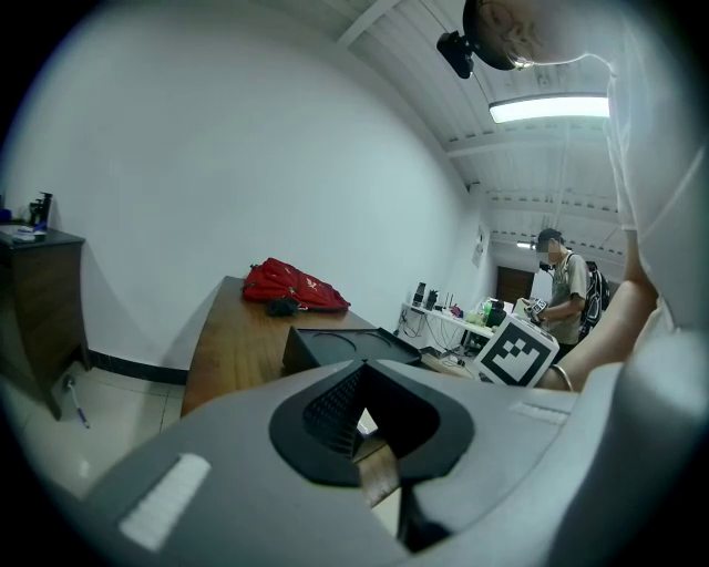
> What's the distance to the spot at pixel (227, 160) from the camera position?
60.3 cm
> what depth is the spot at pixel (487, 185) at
211.8 cm
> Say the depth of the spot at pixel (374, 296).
141.3 cm
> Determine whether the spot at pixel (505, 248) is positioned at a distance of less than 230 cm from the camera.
no
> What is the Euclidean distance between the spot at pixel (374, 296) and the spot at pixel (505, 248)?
468.8 cm
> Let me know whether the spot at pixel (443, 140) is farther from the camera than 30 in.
yes
